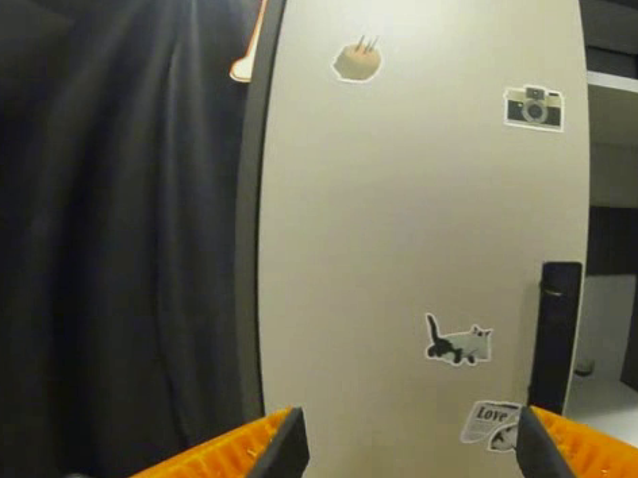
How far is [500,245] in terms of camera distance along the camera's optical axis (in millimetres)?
280

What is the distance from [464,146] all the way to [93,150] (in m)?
0.65

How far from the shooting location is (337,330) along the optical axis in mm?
303

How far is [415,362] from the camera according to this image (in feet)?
0.97

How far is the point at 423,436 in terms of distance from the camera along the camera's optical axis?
0.990 feet

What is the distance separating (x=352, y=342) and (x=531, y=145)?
8.13 inches

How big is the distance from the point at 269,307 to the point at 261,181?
0.332 ft

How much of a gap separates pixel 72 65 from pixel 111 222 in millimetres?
325

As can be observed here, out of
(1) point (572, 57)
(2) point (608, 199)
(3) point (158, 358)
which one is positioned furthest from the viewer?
(3) point (158, 358)

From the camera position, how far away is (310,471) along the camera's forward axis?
0.32m

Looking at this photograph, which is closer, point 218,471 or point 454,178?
point 218,471

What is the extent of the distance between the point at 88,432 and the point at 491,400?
0.70 metres

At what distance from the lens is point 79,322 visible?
658 mm

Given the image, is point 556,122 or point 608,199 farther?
point 608,199

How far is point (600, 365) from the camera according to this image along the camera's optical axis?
54.4 cm

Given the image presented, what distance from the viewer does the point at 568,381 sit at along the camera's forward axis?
0.25 metres

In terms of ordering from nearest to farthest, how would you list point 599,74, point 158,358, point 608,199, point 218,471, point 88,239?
point 218,471 < point 599,74 < point 608,199 < point 88,239 < point 158,358

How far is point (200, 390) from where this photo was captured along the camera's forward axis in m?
0.87

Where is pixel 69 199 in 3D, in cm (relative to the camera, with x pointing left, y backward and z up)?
(41.5, -62.4, 6.7)

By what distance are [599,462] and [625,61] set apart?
27.14 inches

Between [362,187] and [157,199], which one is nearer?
[362,187]

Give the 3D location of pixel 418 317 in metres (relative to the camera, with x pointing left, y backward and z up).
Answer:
(-0.068, -0.293, -0.064)

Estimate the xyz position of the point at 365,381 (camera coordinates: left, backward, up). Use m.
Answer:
(-0.031, -0.303, -0.120)
